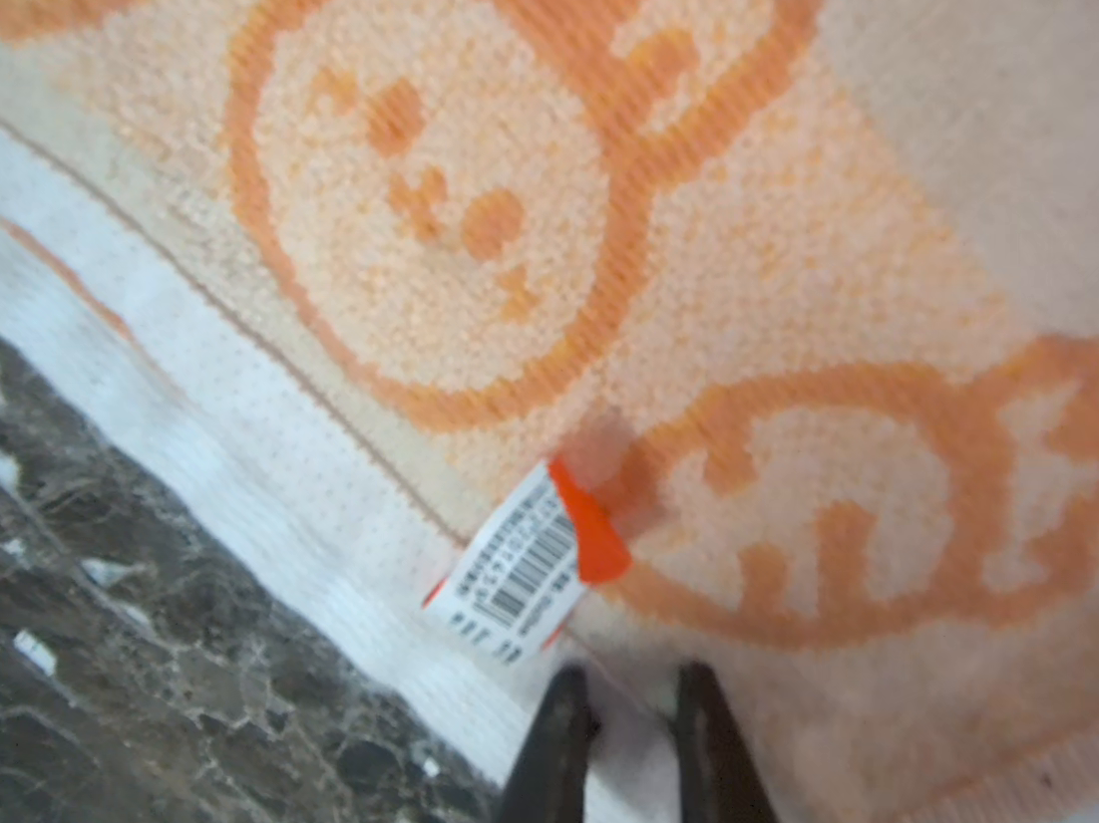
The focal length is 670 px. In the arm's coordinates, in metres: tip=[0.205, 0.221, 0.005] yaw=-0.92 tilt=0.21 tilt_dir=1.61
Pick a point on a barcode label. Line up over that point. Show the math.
Barcode label: at (509, 593)
Where the gripper would land: (625, 706)
Error right in the picture ≈ -0.014 m
Error up in the picture ≈ 0.020 m
Picture right, in the arm's axes = (cos(yaw), sin(yaw)) = (cos(-0.92), sin(-0.92)) = (0.606, -0.796)
Picture up, in the arm's axes = (-sin(yaw), cos(yaw)) = (0.796, 0.606)
Move = error right × picture right + error up × picture up = -0.014 × (0.606, -0.796) + 0.020 × (0.796, 0.606) = (0.007, 0.023) m
New position = tip + move = (0.205, 0.221) + (0.007, 0.023) = (0.212, 0.244) m
Length of the move = √(0.007² + 0.023²) = 0.024 m
Lined up already (within 0.02 m)? 0.024 ≥ 0.02, so no
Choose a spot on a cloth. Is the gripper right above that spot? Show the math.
Cloth: at (927, 137)
Where the gripper would land: (625, 706)
Error right in the picture ≈ 0.029 m
Error up in the picture ≈ 0.073 m
Picture right, in the arm's axes = (cos(yaw), sin(yaw)) = (cos(-0.92), sin(-0.92)) = (0.606, -0.796)
Picture up, in the arm's axes = (-sin(yaw), cos(yaw)) = (0.796, 0.606)
Move = error right × picture right + error up × picture up = 0.029 × (0.606, -0.796) + 0.073 × (0.796, 0.606) = (0.076, 0.021) m
New position = tip + move = (0.205, 0.221) + (0.076, 0.021) = (0.281, 0.242) m
Length of the move = √(0.076² + 0.021²) = 0.079 m
Lined up (within 0.02 m)? 0.079 ≥ 0.02, so no
